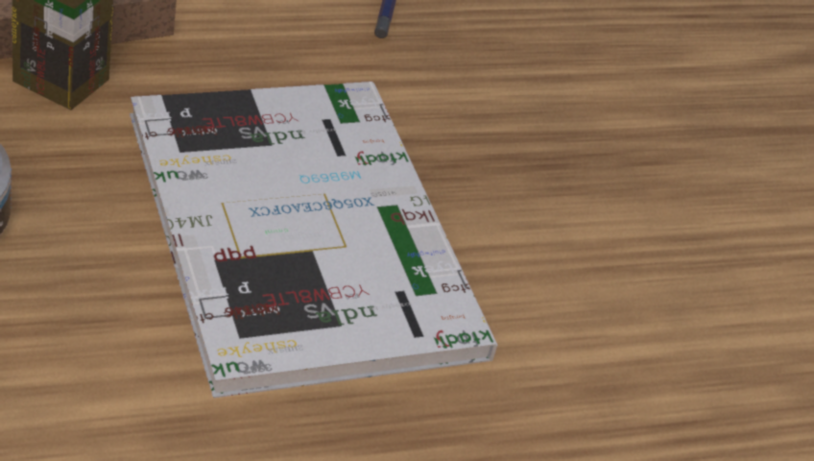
Which of these two is further from the camera: the book at (303,238), point (258,29)? point (258,29)
please estimate depth for point (460,243)
Measure in millimeters. Just the number. 830
Taking 1700mm as the threshold, is point (249,363) beyond it from the camera? Write 1 for yes and 0 for no. 0
How far is point (237,375) from where the picture was taken? Measure in millimeters. Just the number. 717
What depth does the camera see point (428,400) at? Measure in millimeters. Just the number. 743
Give the 3D distance separating point (375,227) and the book at (303,238). Measure in millimeters. Just the number. 41
